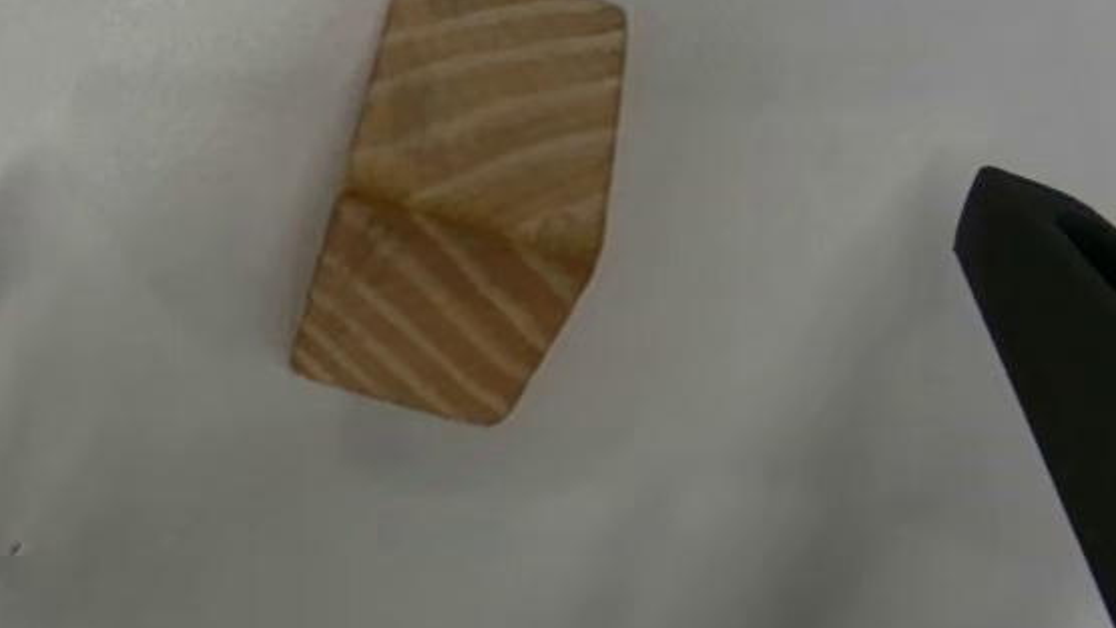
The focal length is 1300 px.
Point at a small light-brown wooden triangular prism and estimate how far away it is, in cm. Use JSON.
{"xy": [470, 213], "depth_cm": 11.8}
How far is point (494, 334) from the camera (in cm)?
13.0
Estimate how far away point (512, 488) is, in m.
0.148
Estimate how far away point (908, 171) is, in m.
0.143
